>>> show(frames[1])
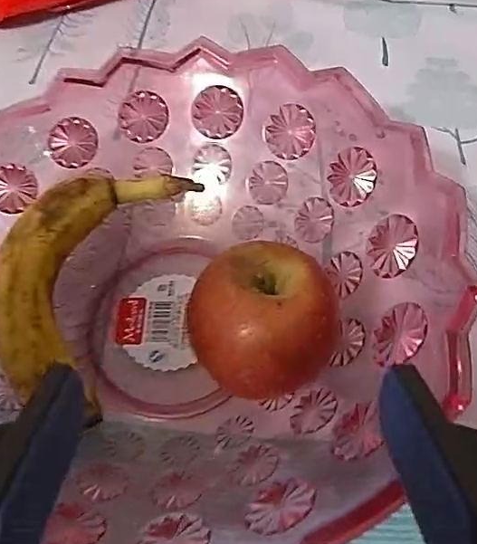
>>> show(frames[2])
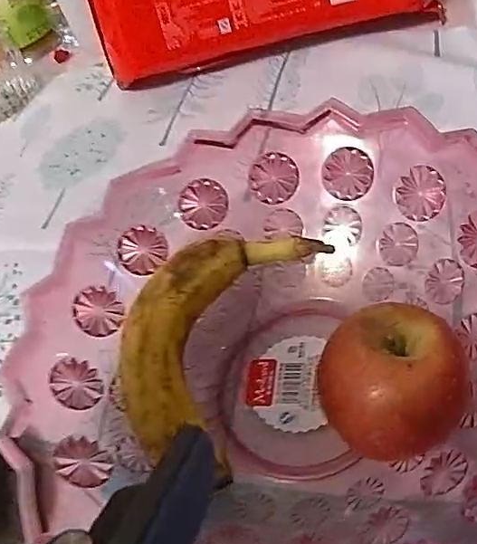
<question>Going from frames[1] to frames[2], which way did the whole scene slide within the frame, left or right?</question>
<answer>right</answer>
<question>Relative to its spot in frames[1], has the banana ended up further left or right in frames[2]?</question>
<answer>right</answer>
